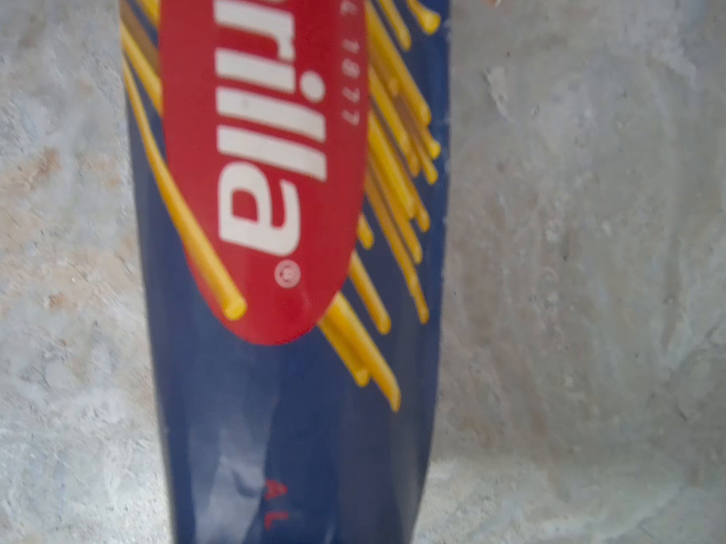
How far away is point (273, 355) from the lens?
2.34 inches

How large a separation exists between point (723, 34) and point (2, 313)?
1.174 feet

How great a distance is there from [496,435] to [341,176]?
0.487ft

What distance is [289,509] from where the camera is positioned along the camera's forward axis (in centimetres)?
6.0

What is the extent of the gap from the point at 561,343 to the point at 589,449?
0.04 meters

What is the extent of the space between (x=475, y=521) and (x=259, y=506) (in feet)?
0.46

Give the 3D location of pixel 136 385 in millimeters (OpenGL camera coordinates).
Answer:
(-108, -50, -154)

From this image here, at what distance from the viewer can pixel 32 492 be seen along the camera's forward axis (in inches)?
5.60

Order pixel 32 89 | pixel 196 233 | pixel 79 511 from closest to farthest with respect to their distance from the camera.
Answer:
pixel 196 233, pixel 79 511, pixel 32 89

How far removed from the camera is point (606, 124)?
7.59 inches

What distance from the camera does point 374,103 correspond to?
7.1 cm

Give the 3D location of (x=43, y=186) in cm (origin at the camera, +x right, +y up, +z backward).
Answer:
(-16.0, 4.0, -16.2)

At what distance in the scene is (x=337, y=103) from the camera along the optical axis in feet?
0.21

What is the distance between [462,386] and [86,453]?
17.8cm

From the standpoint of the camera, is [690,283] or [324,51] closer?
[324,51]

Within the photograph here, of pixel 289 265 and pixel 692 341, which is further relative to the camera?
pixel 692 341

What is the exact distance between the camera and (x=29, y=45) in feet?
0.56

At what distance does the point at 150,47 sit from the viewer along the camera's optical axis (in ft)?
0.19

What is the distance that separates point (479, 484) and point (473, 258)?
9.5cm

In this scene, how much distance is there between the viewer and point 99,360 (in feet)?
0.50

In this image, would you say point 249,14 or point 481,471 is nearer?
point 249,14

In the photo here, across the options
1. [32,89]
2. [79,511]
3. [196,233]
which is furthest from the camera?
[32,89]

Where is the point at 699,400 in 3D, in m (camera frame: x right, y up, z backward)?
(0.144, -0.054, -0.180)
